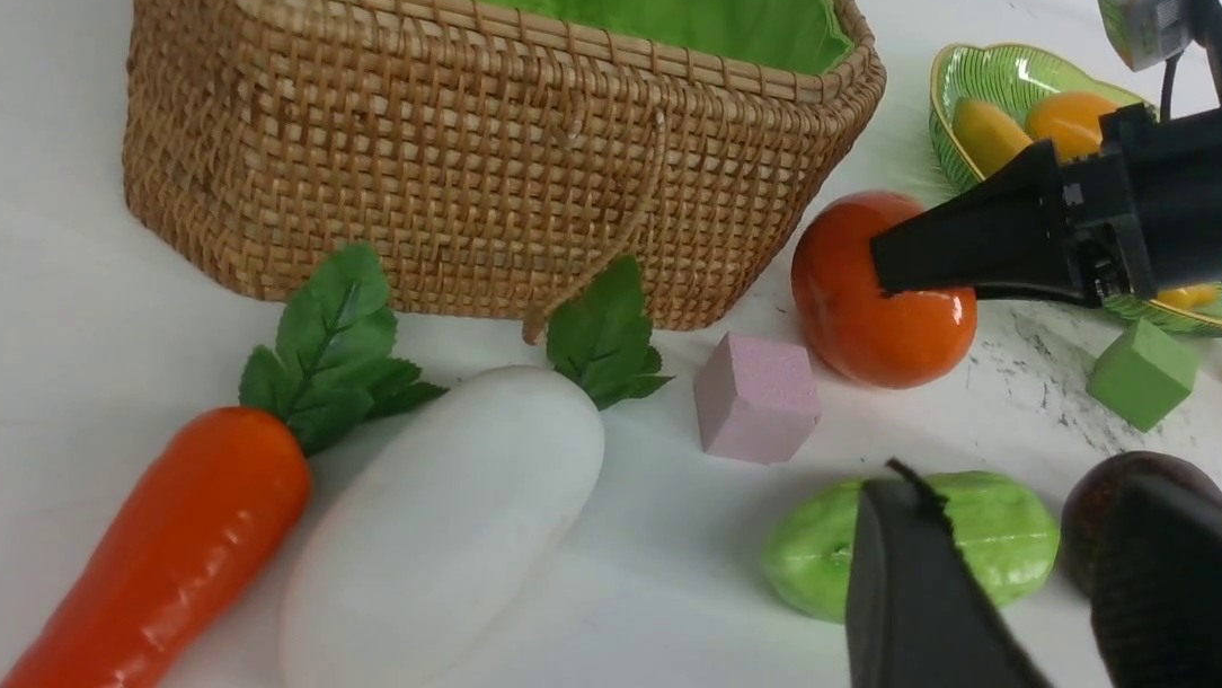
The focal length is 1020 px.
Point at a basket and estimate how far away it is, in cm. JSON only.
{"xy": [463, 131], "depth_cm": 32.2}
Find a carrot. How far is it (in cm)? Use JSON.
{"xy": [213, 509], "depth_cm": 26.3}
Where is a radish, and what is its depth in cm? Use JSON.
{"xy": [439, 534], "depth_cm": 27.3}
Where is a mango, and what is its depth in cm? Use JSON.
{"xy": [1004, 526], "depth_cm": 35.3}
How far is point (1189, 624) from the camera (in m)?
0.101
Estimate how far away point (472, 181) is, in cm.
33.8
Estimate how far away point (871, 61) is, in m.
0.388
